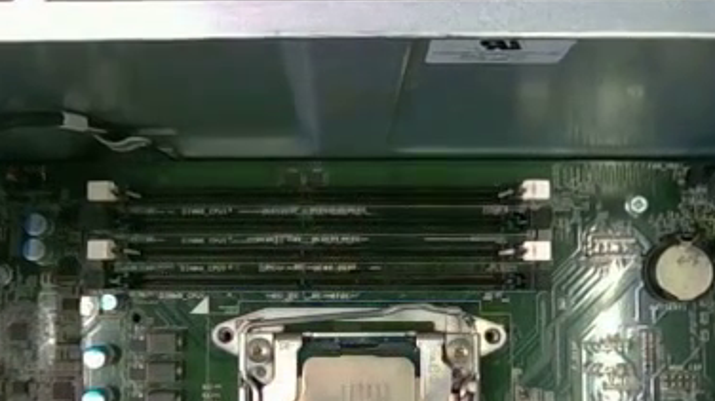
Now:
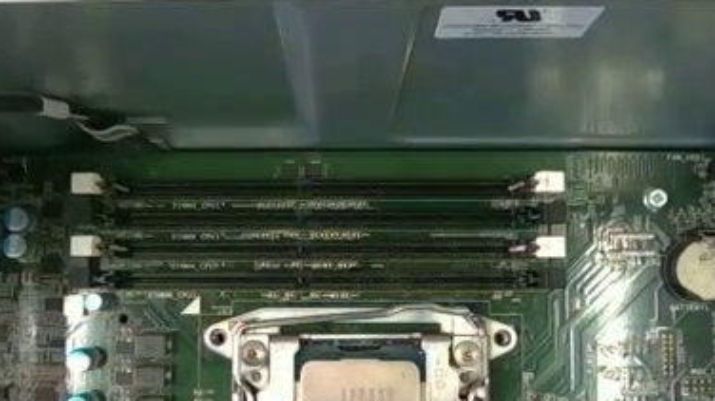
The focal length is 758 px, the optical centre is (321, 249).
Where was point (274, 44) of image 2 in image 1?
[279, 69]
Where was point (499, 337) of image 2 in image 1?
[489, 335]
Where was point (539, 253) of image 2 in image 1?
[526, 256]
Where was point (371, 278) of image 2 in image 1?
[369, 279]
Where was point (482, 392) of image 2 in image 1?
[473, 387]
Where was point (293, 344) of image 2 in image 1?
[296, 342]
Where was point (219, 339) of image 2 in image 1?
[226, 337]
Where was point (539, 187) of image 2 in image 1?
[526, 194]
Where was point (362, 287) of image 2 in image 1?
[360, 288]
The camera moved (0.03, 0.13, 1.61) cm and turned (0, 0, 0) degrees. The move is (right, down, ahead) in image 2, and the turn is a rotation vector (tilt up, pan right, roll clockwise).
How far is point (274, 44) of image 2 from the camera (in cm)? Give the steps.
Same point in image 1: (279, 69)
Lens distortion: small
Without the rotation = (279, 69) rotated by (0, 0, 0) degrees = (279, 69)
Disparity in y = 69 − 44 = 25 px
Pixels from centre = 69 − 249 = -180 px
Depth = (focal length × move down − pixels from centre × move ahead) / disparity = (758 × 0.13 − (-180) × 1.61) / 25 = (98.54 − (-289.8)) / 25 = 388.34 / 25 = 15.5 cm
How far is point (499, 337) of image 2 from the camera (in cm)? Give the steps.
Same point in image 1: (489, 335)
Lens distortion: small
Without the rotation = (489, 335) rotated by (0, 0, 0) degrees = (489, 335)
Disparity in x = 489 − 499 = -10 px
Pixels from centre = 489 − 321 = 168 px
Depth = (focal length × move right − pixels from centre × move ahead) / disparity = (758 × 0.03 − 168 × 1.61) / (-10) = (22.74 − 270.48) / (-10) = -247.74 / (-10) = 24.8 cm
